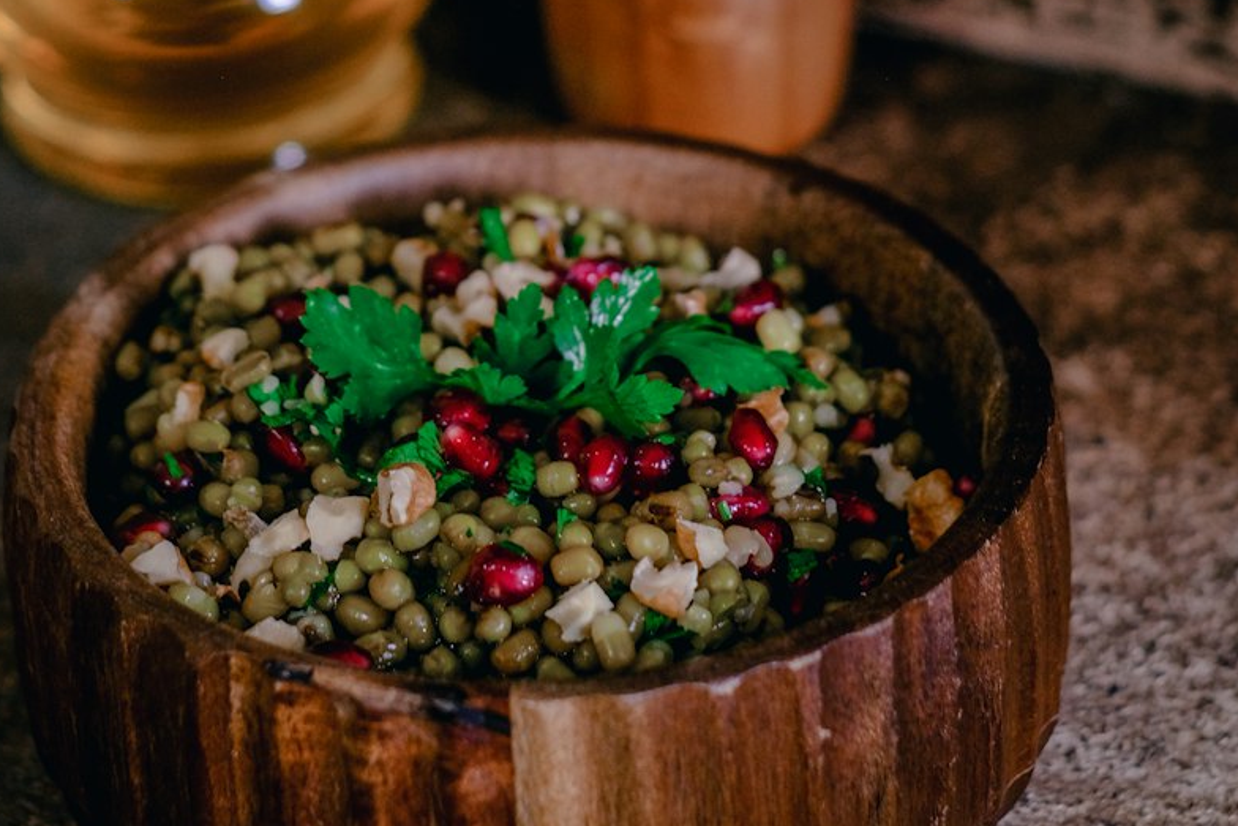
point-to-point distance the parsley sprig at (520, 360)–the wooden bowl at (559, 768)	0.084 m
sensor-to-parsley sprig distance	0.528 m
the wooden bowl depth from viewpoint	0.460 m
depth reading for the spot at pixel (1110, 720)	0.536 m
the spot at pixel (112, 419) depth	0.536 m
